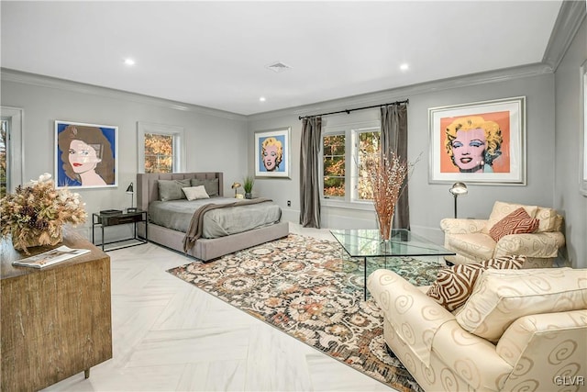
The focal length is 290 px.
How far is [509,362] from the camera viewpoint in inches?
41.6

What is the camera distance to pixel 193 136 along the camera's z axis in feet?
20.4

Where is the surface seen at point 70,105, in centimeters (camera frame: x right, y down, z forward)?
(-343, -140, 451)

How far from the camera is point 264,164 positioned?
708 cm

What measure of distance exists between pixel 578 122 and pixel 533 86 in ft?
4.98

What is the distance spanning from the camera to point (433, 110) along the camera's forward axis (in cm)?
465

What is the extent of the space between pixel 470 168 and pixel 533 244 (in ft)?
5.82

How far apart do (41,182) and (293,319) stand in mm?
2059

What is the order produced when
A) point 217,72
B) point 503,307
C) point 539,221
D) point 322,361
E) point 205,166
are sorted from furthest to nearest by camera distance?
point 205,166, point 217,72, point 539,221, point 322,361, point 503,307

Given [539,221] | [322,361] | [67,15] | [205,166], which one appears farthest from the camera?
[205,166]

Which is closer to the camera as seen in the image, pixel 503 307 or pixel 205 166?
pixel 503 307

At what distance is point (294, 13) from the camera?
2.58m

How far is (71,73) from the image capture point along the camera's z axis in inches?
160

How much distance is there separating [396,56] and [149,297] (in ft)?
12.6

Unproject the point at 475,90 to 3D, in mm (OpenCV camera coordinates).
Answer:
(2659, -1540, 4281)

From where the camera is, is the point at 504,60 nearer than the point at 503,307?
No

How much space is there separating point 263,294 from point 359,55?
9.65ft

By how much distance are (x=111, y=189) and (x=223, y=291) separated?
129 inches

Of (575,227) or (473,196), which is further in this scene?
(473,196)

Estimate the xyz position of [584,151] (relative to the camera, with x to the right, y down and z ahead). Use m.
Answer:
(2.50, -0.39, 2.52)

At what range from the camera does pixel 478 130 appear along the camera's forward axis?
4.29 m

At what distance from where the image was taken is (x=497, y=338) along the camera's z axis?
1190 mm

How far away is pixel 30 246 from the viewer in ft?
6.17
